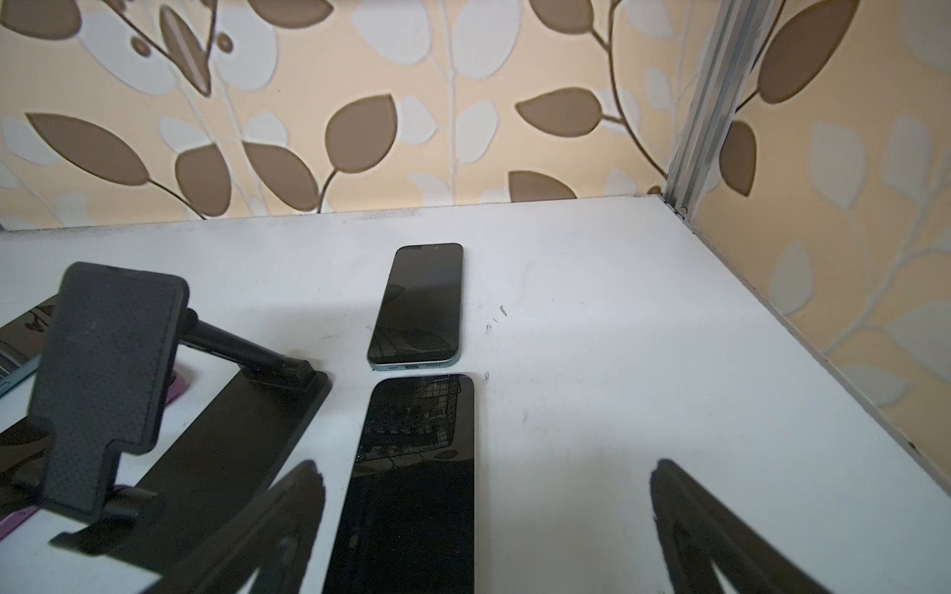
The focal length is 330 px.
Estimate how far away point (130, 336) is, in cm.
14.1
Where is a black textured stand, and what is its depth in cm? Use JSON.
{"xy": [223, 463], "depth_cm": 19.8}
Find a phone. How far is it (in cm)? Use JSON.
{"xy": [414, 341], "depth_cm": 26.6}
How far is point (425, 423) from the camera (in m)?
0.213
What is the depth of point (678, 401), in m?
0.228
